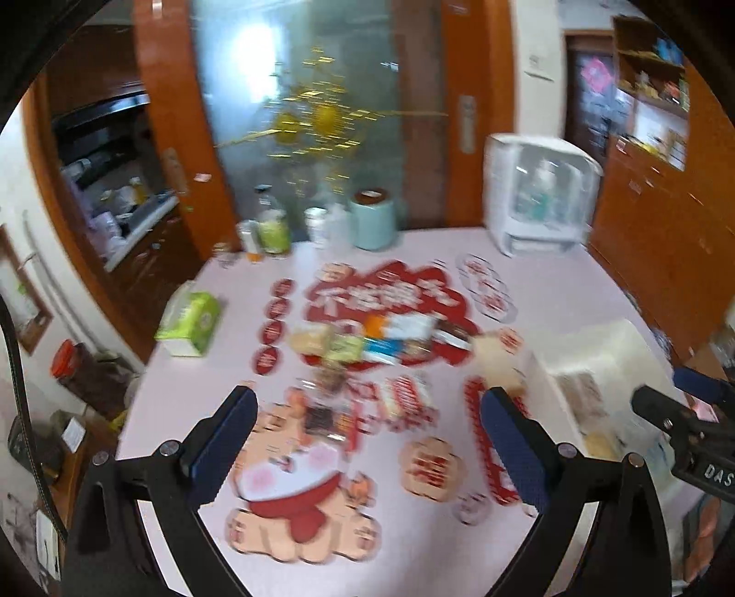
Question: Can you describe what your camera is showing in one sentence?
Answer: My gripper is over a table with a pale, cartoon-printed cover, holding assorted small packets, a white bin, a green box and some containers, with wood-framed doors and cabinets around it.

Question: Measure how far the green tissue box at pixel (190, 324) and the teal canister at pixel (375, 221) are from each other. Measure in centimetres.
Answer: 46.4 centimetres

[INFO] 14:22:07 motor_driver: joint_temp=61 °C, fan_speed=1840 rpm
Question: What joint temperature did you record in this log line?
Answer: 61 °C

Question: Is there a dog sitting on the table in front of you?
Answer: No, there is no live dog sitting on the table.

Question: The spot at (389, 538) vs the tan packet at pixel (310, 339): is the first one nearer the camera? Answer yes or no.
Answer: Yes

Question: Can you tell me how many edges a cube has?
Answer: 12 edges

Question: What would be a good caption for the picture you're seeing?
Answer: A robot gripper reaches over a cartoon-printed table scattered with small packets.

